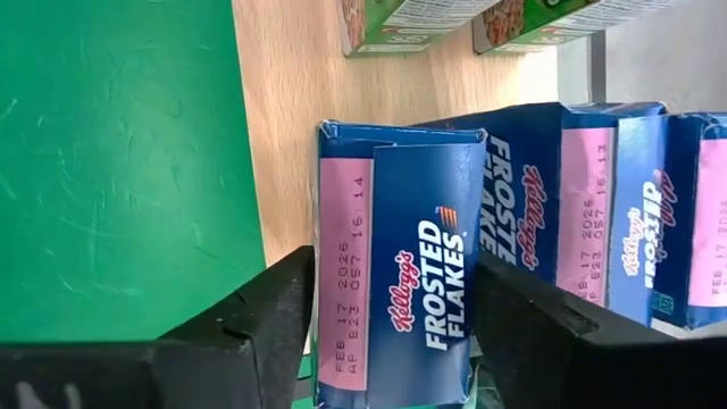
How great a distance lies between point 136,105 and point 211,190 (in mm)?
90

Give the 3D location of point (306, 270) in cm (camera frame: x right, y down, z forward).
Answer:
(-1.4, 1.6, 9.2)

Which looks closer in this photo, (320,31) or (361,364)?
(361,364)

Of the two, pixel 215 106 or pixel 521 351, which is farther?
pixel 215 106

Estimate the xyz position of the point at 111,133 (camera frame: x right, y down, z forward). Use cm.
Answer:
(-20.4, -5.8, 30.0)

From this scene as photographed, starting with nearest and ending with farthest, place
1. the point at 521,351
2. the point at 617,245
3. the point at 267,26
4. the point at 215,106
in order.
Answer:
the point at 521,351, the point at 617,245, the point at 267,26, the point at 215,106

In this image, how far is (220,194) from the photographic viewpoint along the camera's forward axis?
0.329 meters

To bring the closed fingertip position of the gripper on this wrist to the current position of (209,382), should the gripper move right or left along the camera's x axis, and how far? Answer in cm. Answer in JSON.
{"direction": "left", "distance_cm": 3.0}

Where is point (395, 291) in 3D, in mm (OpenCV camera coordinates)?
(8, 21, 91)

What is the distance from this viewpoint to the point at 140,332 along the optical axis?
1.053 ft

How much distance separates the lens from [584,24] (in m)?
0.166

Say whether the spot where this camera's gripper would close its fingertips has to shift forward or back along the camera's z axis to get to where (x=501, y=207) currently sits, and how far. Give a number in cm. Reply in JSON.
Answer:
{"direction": "forward", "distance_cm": 2.0}

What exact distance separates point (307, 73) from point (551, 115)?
0.133 metres

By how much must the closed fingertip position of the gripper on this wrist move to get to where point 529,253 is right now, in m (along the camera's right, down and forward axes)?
(0.042, -0.003, 0.008)

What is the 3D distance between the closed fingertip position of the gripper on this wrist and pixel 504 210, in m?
0.045

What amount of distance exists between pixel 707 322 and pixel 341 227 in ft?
0.430

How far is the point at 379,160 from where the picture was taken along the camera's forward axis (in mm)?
88

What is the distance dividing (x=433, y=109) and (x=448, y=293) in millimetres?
152

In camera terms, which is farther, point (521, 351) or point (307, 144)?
point (307, 144)

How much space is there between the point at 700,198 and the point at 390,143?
4.23 inches

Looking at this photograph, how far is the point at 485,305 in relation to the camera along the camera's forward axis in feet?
0.295

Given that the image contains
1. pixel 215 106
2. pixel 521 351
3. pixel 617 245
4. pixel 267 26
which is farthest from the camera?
pixel 215 106

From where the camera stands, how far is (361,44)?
178mm

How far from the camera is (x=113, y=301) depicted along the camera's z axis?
312 millimetres

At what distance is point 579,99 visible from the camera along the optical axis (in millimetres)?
1397

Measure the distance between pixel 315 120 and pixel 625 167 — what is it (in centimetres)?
14.5

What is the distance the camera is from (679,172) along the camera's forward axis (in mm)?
123
